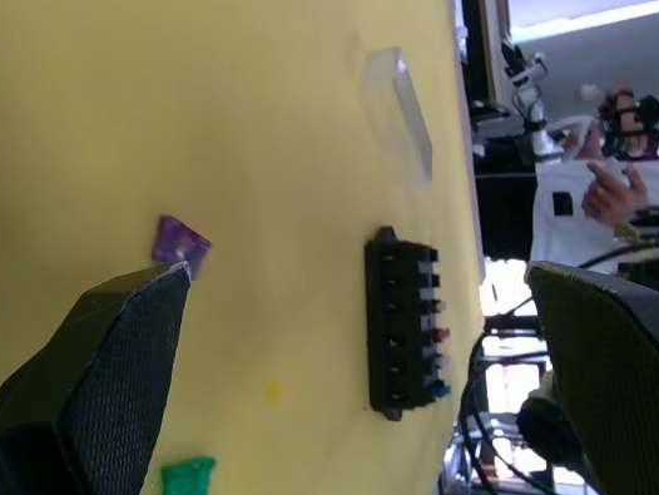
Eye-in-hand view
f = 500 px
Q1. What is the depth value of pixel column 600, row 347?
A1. 7.8 cm

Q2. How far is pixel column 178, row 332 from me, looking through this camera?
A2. 9.4 cm

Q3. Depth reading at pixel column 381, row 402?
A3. 26.3 cm

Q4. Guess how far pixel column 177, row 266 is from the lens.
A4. 9.5 cm

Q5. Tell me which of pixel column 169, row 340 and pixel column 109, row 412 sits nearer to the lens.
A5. Pixel column 109, row 412

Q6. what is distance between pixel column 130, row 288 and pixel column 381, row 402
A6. 21.0 cm

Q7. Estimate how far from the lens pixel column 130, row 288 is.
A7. 7.6 cm

